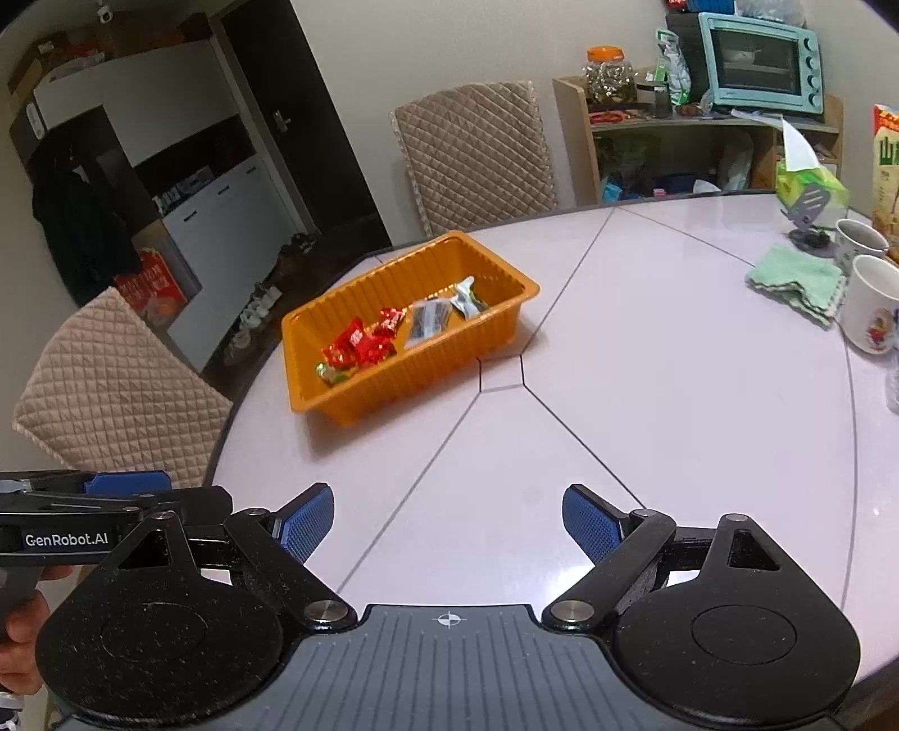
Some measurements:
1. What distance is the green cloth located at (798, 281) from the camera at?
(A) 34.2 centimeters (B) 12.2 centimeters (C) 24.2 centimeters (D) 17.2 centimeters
A
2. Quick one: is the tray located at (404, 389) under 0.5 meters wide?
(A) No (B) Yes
B
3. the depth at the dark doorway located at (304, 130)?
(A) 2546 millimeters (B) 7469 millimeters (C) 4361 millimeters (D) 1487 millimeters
A
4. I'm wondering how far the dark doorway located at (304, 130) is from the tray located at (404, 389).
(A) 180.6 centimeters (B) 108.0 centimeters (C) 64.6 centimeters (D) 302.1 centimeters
D
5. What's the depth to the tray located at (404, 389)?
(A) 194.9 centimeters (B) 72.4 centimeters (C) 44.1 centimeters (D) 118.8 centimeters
C
